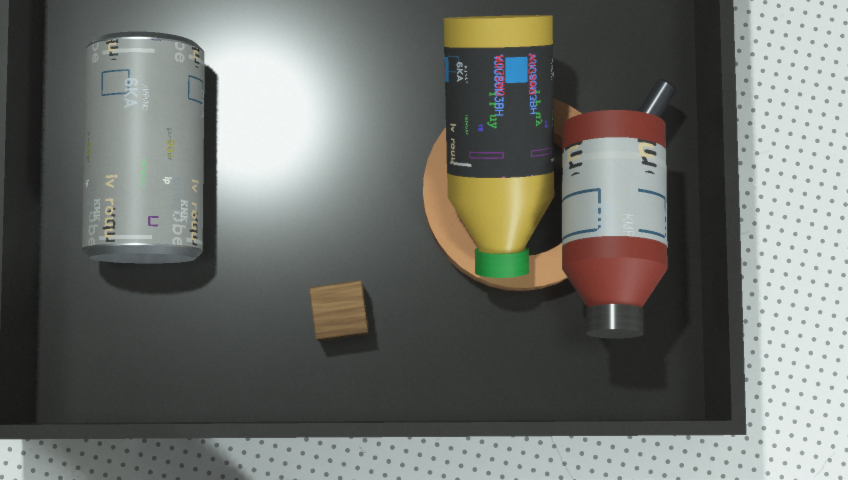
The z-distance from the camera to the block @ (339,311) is 81 centimetres.
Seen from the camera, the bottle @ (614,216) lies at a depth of 75 centimetres.
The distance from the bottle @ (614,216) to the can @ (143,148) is 25 centimetres.
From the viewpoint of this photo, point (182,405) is 84 centimetres away.
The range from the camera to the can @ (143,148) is 79 centimetres.
